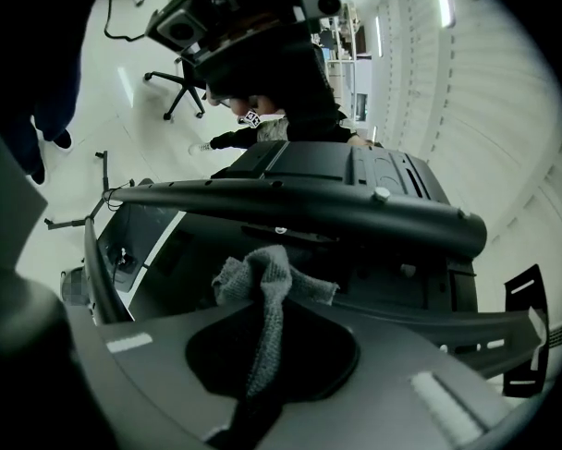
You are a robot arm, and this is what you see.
The camera sees pixel (x=374, y=131) at a depth of 3.49 m.
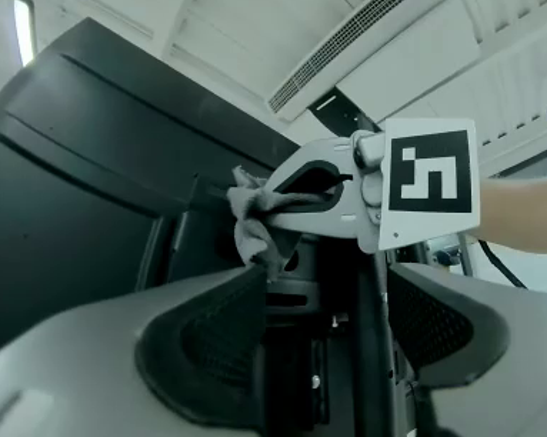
The camera sees pixel (x=300, y=63) at a depth of 1.15 m.
